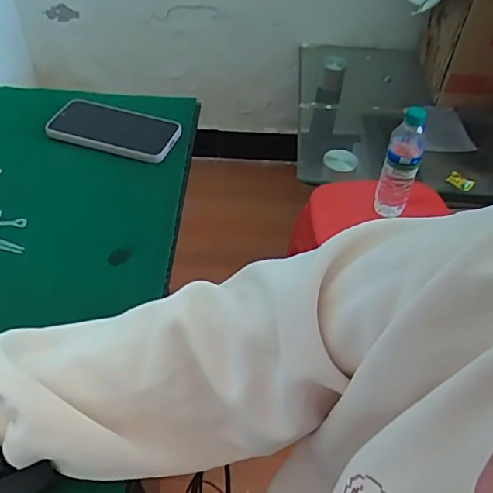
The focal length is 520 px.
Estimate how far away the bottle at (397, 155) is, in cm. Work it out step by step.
Edge pixels: (418, 106), (386, 217)
Real size across the line of sight ≈ 21.2 cm
Apparent size = √((418 - 386)² + (217 - 106)²) = 116 px
Depth = focal length · real size / apparent size = 520 · 21.2 / 116 = 95.0 cm
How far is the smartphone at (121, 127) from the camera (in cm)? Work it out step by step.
Edge pixels: (52, 116), (174, 144)
Real size across the line of sight ≈ 15.9 cm
Apparent size = √((174 - 52)² + (144 - 116)²) = 125 px
Depth = focal length · real size / apparent size = 520 · 15.9 / 125 = 66.1 cm
